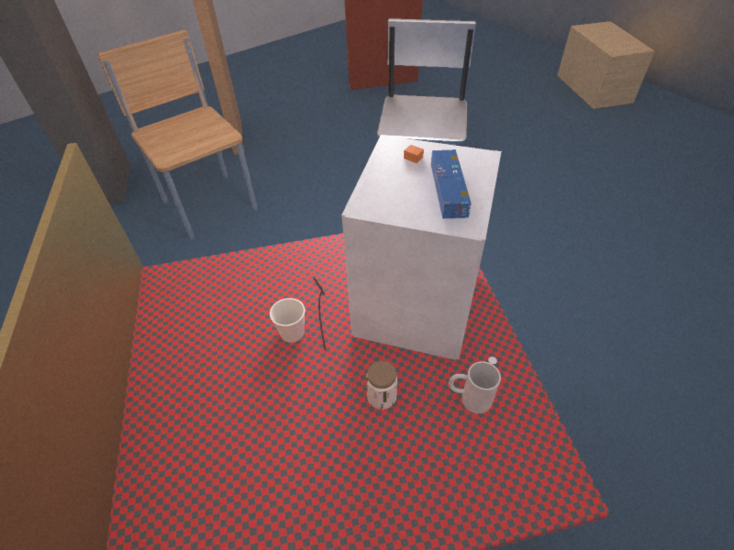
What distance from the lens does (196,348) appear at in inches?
48.86

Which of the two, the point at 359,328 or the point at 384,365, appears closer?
the point at 384,365

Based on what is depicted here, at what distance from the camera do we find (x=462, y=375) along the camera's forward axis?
106.1 centimetres

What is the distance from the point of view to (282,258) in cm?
145.3

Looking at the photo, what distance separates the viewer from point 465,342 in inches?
48.64

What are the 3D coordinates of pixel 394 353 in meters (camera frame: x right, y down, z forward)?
(0.069, 0.200, 1.218)

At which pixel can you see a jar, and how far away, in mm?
[382, 384], 1036 mm

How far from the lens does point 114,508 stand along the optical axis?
983mm

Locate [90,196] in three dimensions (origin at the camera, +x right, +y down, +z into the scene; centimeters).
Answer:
(-67.2, -19.0, 116.1)

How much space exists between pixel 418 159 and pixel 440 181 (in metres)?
0.134

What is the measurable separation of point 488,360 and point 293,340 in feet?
1.639

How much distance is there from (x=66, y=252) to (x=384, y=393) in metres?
0.734

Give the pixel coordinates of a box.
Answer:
[450, 184]

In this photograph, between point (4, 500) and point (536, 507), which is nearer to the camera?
point (4, 500)

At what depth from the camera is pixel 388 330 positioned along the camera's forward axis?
46.83 inches

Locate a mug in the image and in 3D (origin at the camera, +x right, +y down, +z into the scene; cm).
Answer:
(475, 394), at (23.8, 26.2, 104.7)

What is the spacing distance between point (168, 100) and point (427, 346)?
2010 millimetres

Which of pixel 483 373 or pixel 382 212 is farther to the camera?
pixel 483 373

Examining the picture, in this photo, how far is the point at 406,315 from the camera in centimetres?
112.5

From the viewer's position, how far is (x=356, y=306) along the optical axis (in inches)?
45.46

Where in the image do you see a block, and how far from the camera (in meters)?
[413,153], 1.051 meters
